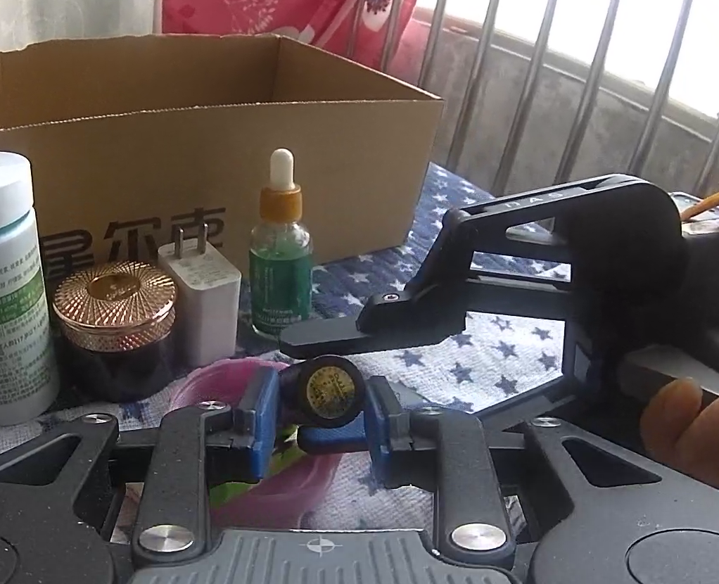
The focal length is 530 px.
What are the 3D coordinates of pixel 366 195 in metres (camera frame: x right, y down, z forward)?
(0.004, -0.061, 0.331)

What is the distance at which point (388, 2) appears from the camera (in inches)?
50.91

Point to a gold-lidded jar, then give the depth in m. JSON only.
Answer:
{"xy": [115, 316], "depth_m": 0.197}

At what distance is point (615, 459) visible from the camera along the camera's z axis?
0.081 metres

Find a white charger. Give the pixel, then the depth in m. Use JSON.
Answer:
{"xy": [202, 302], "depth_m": 0.226}

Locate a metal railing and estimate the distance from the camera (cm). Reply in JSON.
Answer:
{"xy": [682, 46], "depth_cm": 80.5}

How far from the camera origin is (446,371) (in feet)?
0.902

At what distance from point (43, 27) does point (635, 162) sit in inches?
49.96

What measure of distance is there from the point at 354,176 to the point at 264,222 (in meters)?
0.084

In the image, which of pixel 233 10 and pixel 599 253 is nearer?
pixel 599 253

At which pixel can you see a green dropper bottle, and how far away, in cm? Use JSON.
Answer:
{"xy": [281, 256], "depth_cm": 25.0}

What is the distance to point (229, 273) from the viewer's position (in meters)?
0.237

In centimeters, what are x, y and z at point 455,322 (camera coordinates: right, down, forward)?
(3.1, 1.0, 16.8)

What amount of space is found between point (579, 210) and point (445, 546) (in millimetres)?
126

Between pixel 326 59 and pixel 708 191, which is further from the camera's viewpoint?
pixel 708 191

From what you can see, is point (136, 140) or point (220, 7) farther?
point (220, 7)

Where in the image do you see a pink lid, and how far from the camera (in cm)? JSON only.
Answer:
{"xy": [296, 492], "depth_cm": 17.8}

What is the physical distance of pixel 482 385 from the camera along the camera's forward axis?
0.901ft

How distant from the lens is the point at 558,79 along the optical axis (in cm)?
102.9

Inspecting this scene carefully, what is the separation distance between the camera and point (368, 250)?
1.200 feet

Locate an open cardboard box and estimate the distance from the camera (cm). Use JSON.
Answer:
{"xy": [181, 136], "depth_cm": 22.8}

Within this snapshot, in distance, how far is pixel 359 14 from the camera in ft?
4.367

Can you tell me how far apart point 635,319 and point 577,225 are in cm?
4.1
